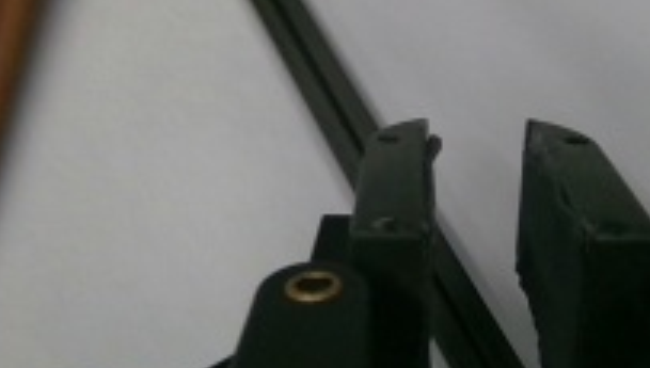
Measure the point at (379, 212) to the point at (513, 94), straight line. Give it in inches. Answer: 2.8 in
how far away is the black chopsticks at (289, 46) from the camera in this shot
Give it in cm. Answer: 14.9 cm
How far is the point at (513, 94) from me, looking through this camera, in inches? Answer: 5.4 in
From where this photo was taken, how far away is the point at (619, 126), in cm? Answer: 13.3 cm
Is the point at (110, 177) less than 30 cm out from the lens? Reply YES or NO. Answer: YES
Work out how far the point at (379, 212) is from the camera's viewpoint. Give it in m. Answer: 0.078 m
